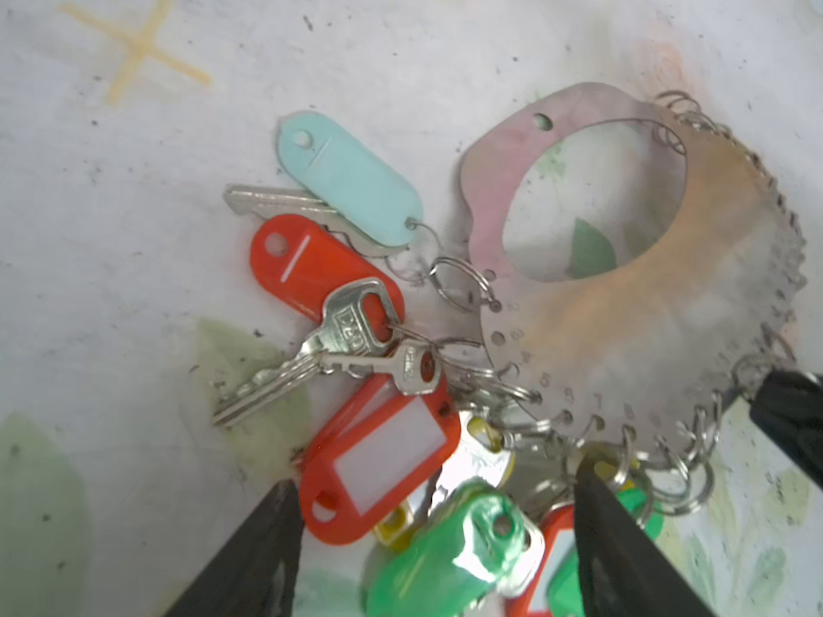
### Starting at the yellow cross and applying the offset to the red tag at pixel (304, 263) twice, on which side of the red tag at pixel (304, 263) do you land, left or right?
Right.

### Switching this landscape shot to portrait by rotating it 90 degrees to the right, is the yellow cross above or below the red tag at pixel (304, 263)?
Above.

